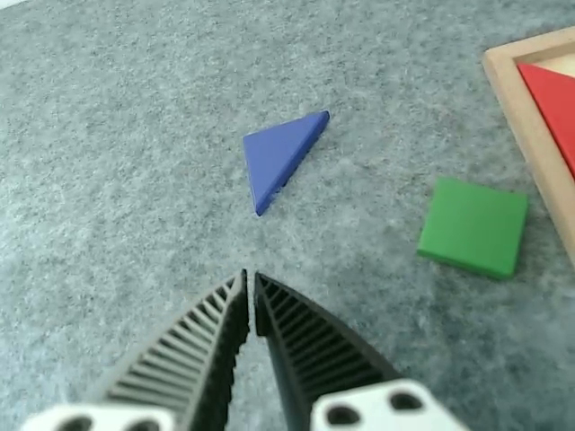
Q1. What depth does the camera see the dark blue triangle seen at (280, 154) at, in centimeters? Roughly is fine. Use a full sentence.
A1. From the viewpoint of this photo, the dark blue triangle seen at (280, 154) is 20 cm away.

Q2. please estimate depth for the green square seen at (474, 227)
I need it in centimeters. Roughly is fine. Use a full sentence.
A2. Seen from the camera, the green square seen at (474, 227) lies at a depth of 16 cm.

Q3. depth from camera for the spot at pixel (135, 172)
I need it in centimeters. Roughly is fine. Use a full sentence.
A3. In camera coordinates, the spot at pixel (135, 172) has a depth of 22 cm.

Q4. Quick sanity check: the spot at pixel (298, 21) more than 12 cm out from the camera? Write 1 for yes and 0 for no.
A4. 1

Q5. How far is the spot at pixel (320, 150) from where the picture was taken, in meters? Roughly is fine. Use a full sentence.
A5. From where the picture was taken, the spot at pixel (320, 150) is about 0.21 m away.

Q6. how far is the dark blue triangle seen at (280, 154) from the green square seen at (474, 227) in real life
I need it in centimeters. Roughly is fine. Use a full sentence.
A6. Measured point to point, the green square seen at (474, 227) and the dark blue triangle seen at (280, 154) are 9 cm apart.

